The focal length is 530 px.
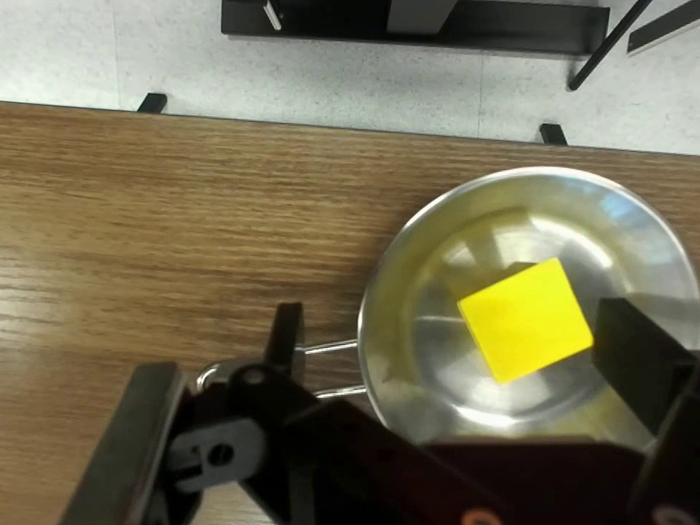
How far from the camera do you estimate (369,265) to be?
23.3 centimetres

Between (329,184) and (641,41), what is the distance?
299mm

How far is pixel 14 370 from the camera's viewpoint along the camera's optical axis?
24.5 cm

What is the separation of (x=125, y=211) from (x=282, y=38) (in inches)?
29.08

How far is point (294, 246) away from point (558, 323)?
4.44 inches

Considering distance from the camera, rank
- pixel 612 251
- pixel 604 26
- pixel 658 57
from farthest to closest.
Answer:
pixel 658 57
pixel 604 26
pixel 612 251

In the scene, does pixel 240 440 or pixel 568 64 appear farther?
pixel 568 64

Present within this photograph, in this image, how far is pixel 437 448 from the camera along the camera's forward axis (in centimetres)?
9.4

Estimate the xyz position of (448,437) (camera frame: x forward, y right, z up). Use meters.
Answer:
(0.238, 0.044, -0.078)

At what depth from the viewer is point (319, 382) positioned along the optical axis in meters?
0.242

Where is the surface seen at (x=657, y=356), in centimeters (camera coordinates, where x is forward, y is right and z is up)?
(12.8, 7.4, -2.3)

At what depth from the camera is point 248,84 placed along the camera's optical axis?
35.27 inches

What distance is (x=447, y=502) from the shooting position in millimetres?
72

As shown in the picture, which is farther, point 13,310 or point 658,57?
point 658,57

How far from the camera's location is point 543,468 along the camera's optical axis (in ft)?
0.293

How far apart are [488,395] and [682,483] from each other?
0.543 ft

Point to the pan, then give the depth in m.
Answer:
(647, 244), 0.219 m

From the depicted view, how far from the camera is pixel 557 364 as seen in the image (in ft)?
0.774

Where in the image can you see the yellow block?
[525, 319]
